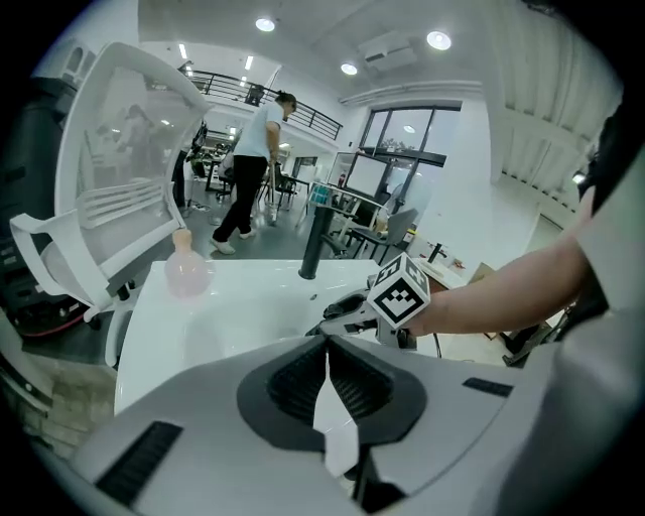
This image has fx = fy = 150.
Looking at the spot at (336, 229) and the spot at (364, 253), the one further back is the spot at (336, 229).
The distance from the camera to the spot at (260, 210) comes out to 2.66 m.
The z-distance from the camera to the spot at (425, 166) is 3.33 m.
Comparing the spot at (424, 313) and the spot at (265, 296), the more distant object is the spot at (265, 296).
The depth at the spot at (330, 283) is 0.42 m.
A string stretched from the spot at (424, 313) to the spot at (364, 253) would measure 2.14 m.
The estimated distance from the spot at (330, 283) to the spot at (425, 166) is 4.78 m.
